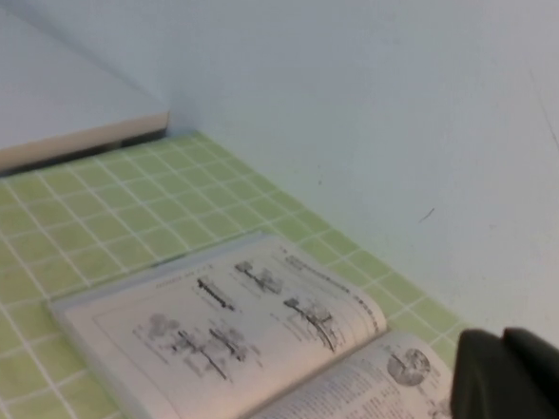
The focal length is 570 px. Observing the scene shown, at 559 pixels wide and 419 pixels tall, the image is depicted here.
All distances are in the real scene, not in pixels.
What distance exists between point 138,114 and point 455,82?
0.51 meters

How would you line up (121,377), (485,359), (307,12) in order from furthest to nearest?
(307,12) → (121,377) → (485,359)

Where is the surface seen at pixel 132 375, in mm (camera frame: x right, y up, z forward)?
(-114, -129, 446)

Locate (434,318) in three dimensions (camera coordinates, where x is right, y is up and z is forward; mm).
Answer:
(162, -114, 607)

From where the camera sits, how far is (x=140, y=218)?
644 millimetres

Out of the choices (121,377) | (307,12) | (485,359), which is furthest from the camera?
(307,12)

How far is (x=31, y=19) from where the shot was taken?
1.11 meters

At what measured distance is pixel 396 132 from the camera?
0.61 metres

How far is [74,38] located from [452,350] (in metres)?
0.82

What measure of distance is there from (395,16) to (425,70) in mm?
62

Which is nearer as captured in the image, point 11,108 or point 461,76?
point 461,76

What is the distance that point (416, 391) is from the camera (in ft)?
1.61

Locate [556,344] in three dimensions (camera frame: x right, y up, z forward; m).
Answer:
(0.266, -0.130, 0.563)

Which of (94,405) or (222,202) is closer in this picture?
(94,405)

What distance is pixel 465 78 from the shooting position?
1.767 feet

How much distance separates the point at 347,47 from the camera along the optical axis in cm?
61.9

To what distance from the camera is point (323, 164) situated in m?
0.69

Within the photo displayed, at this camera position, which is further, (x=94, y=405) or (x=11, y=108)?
(x=11, y=108)

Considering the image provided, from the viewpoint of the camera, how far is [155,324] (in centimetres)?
49.7

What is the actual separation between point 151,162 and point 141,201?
0.09 m

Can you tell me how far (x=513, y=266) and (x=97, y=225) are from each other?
1.400 feet

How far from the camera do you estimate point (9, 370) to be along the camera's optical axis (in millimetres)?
454

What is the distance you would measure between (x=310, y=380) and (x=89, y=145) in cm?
51.3
